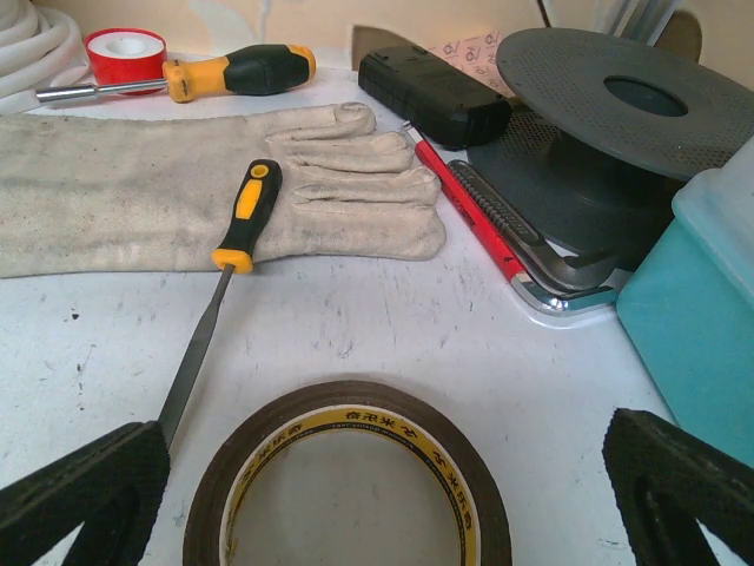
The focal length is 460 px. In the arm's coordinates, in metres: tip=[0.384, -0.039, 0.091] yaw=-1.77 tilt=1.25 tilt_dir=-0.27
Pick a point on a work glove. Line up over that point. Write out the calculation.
Work glove: pixel (103, 195)
Where the gripper would land: (336, 543)
Gap right in the picture ~ -0.123 m
Gap up in the picture ~ 0.135 m
Picture right, in the arm's axes = (cos(yaw), sin(yaw)) = (cos(-1.77), sin(-1.77)) = (-0.198, -0.980)
Picture up, in the arm's axes = (-sin(yaw), cos(yaw)) = (0.980, -0.198)
Move = gap right * picture right + gap up * picture up = -0.123 * (-0.198, -0.980) + 0.135 * (0.980, -0.198) = (0.157, 0.094) m
Goal = tip + move = (0.384, -0.039) + (0.157, 0.094) = (0.541, 0.055) m
Length of the move = sqrt(0.157**2 + 0.094**2) = 0.183 m
Lined up to begin with (within 0.02 m)? 0.183 >= 0.02, so no
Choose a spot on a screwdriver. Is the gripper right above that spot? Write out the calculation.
Screwdriver: pixel (257, 70)
Where the gripper would land: (336, 543)
Gap right in the picture ~ -0.077 m
Gap up in the picture ~ 0.282 m
Picture right, in the arm's axes = (cos(yaw), sin(yaw)) = (cos(-1.77), sin(-1.77)) = (-0.198, -0.980)
Picture up, in the arm's axes = (-sin(yaw), cos(yaw)) = (0.980, -0.198)
Move = gap right * picture right + gap up * picture up = -0.077 * (-0.198, -0.980) + 0.282 * (0.980, -0.198) = (0.292, 0.020) m
Goal = tip + move = (0.384, -0.039) + (0.292, 0.020) = (0.676, -0.019) m
Length of the move = sqrt(0.292**2 + 0.020**2) = 0.293 m
Lined up (within 0.02 m)? 0.293 >= 0.02, so no
